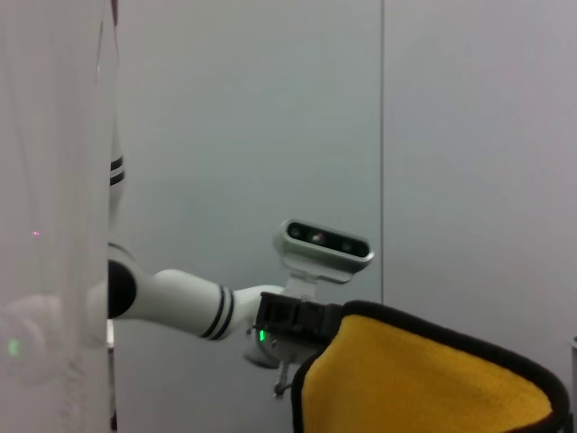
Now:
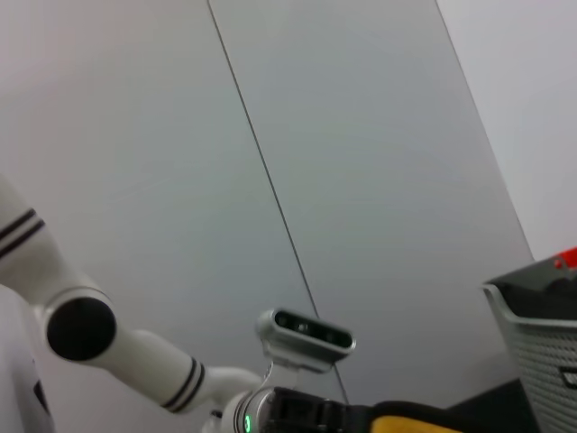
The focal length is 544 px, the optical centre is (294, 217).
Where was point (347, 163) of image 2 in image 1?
[463, 154]
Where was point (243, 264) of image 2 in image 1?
[327, 224]
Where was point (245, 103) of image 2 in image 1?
[381, 59]
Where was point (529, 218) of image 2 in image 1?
out of view
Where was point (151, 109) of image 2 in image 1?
[285, 38]
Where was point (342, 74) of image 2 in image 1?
[491, 57]
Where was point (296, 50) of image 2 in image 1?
[452, 17]
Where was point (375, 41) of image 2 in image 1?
[539, 31]
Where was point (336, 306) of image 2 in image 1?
[402, 291]
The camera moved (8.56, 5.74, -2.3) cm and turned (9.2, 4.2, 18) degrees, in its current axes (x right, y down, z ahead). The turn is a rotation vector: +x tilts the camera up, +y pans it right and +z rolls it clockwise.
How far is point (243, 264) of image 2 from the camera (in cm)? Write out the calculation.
In image 1: (327, 224)
Lens distortion: small
With the camera's turn undone = (327, 224) rotated by (-9.2, -4.2, -18) degrees = (302, 306)
Parallax in x = 302 - 243 = 59 px
Pixels from centre = 302 - 294 = 8 px
Depth = (focal length * move right - pixels from centre * move ahead) / parallax = (544 * 8.56 - 8 * (-2.3)) / 59 = (4656.64 - (-18.4)) / 59 = 4675.04 / 59 = 79.2 cm
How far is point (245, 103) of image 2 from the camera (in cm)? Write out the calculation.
In image 1: (381, 59)
Lens distortion: small
With the camera's turn undone = (381, 59) rotated by (-9.2, -4.2, -18) degrees = (301, 138)
Parallax in x = 301 - 245 = 56 px
Pixels from centre = 301 - 294 = 7 px
Depth = (focal length * move right - pixels from centre * move ahead) / parallax = (544 * 8.56 - 7 * (-2.3)) / 56 = (4656.64 - (-16.1)) / 56 = 4672.74 / 56 = 83.4 cm
